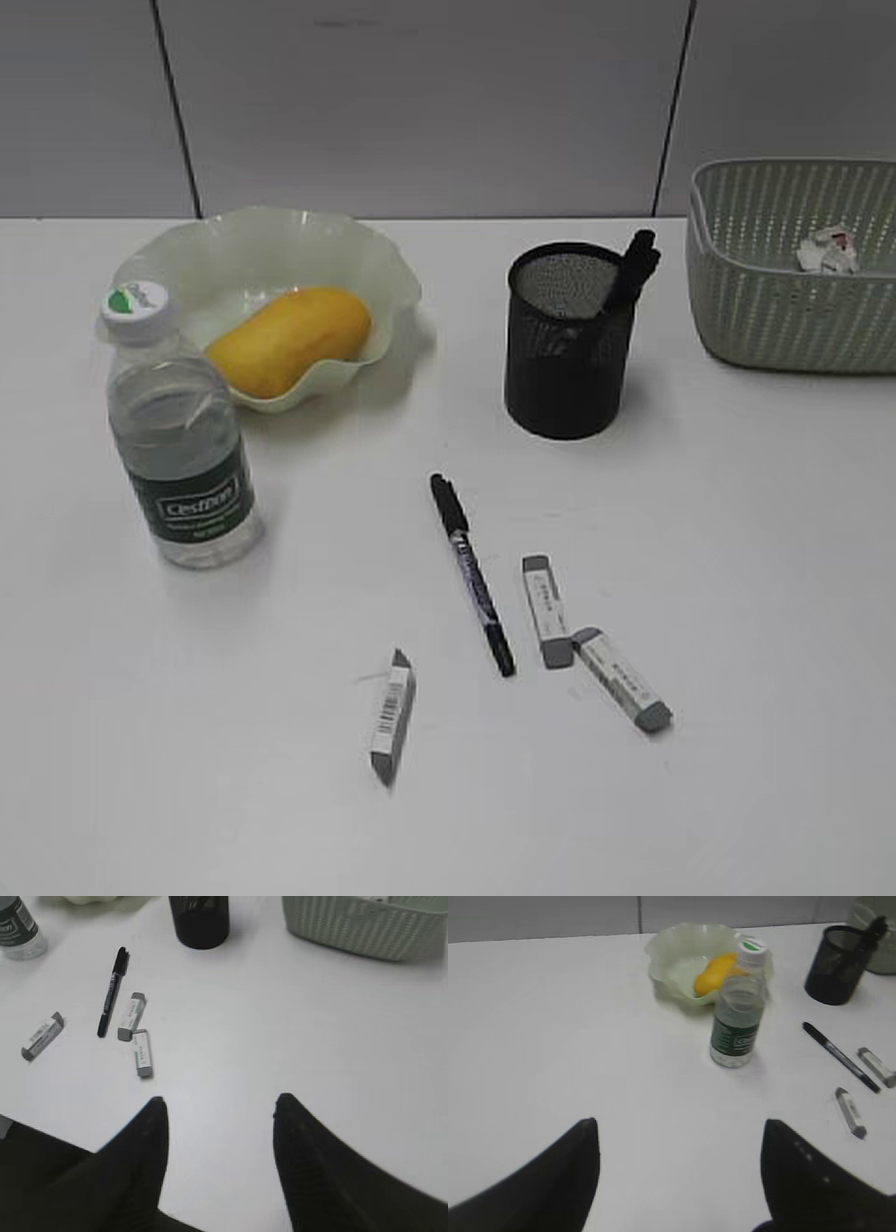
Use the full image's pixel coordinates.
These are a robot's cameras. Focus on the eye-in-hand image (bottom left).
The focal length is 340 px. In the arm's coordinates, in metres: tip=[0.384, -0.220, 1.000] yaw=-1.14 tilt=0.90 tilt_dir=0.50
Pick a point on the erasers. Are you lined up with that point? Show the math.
Erasers: pixel (141, 1053)
Spot straight below the gripper: (240, 1186)
Offset right in the image: about -0.100 m
Offset up in the image: about 0.134 m
Image right, in the arm's axes = (cos(yaw), sin(yaw)) = (cos(-1.14), sin(-1.14)) = (0.418, -0.909)
Image up, in the arm's axes = (-sin(yaw), cos(yaw)) = (0.909, 0.418)
Move = offset right * image right + offset up * image up = -0.100 * (0.418, -0.909) + 0.134 * (0.909, 0.418) = (0.080, 0.147) m
Target = tip + move = (0.384, -0.220) + (0.080, 0.147) = (0.464, -0.073) m
Length of the move = sqrt(0.080^2 + 0.147^2) = 0.167 m
Lined up (within 0.02 m)? 0.167 >= 0.02, so no
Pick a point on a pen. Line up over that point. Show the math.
Pen: pixel (111, 990)
Spot straight below the gripper: (240, 1186)
Offset right in the image: about -0.146 m
Offset up in the image: about 0.222 m
Image right, in the arm's axes = (cos(yaw), sin(yaw)) = (cos(-1.14), sin(-1.14)) = (0.418, -0.909)
Image up, in the arm's axes = (-sin(yaw), cos(yaw)) = (0.909, 0.418)
Move = offset right * image right + offset up * image up = -0.146 * (0.418, -0.909) + 0.222 * (0.909, 0.418) = (0.141, 0.226) m
Target = tip + move = (0.384, -0.220) + (0.141, 0.226) = (0.525, 0.006) m
Length of the move = sqrt(0.141^2 + 0.226^2) = 0.266 m
Already lined up (within 0.02 m)? 0.266 >= 0.02, so no
